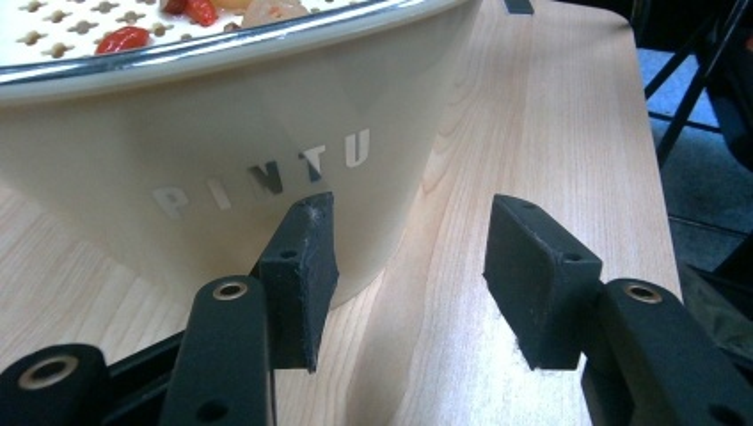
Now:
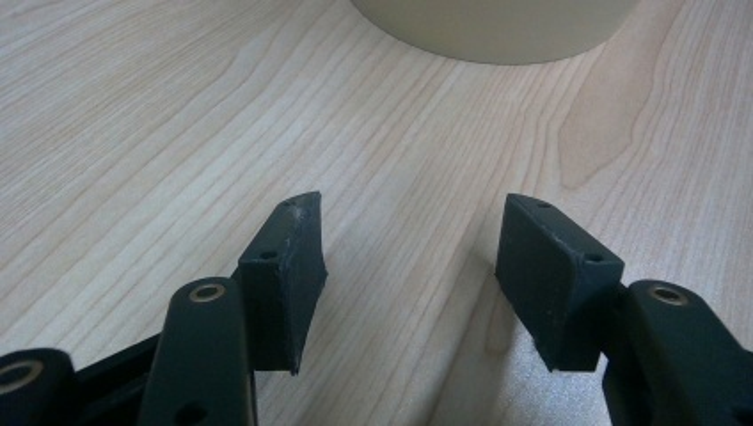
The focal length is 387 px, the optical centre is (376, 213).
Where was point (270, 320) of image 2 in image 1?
on the gripper
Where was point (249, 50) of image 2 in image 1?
hidden
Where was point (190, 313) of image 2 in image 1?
on the gripper
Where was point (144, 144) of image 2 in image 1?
out of view
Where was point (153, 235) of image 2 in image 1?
out of view
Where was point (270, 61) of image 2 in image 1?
hidden
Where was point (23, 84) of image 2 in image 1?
out of view
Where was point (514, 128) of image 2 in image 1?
[308, 398]
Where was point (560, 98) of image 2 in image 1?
[348, 348]
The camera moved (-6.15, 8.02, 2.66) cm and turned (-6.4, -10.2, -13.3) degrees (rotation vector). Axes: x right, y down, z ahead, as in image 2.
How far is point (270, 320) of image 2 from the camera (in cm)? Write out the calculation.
Same point in image 1: it moves with the camera, so can't triangulate
Depth ≈ 7.0 cm
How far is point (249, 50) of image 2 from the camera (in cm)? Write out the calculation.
Same point in image 1: hidden, so can't triangulate
Depth ≈ 15.4 cm
